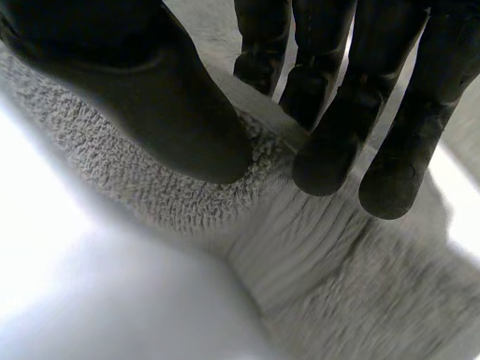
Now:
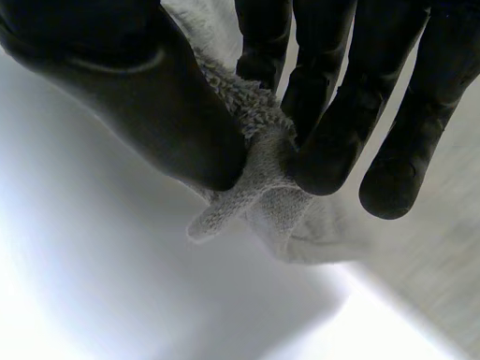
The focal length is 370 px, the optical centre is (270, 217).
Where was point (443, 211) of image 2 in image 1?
out of view
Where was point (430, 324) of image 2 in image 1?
out of view
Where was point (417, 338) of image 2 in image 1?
out of view
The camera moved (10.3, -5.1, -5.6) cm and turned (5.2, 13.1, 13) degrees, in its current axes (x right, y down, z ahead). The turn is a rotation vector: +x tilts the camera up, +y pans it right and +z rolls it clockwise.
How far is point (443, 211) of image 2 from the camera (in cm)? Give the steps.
Same point in image 1: out of view, so can't triangulate
Depth ≈ 55.7 cm
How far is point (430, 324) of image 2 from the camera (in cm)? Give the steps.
Same point in image 1: out of view, so can't triangulate
Depth ≈ 61.0 cm
